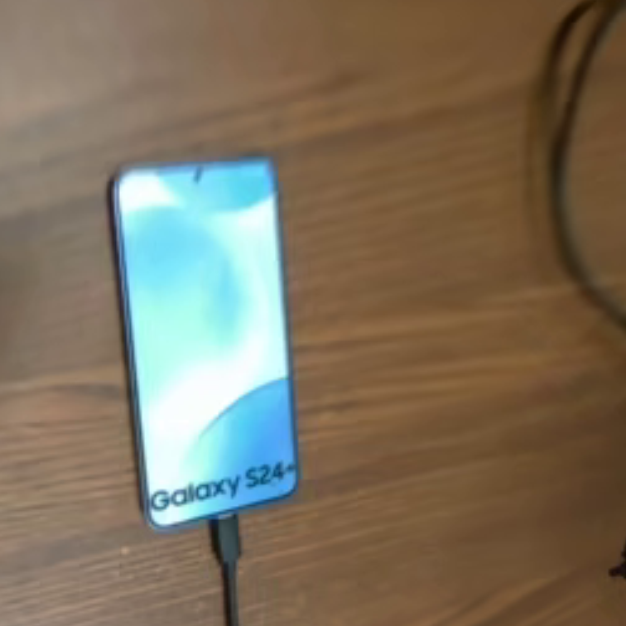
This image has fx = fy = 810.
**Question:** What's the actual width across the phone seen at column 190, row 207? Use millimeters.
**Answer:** 75 millimeters

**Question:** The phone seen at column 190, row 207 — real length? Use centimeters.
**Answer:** 15.7 centimeters

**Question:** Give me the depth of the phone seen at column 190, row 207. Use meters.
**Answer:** 0.349 meters

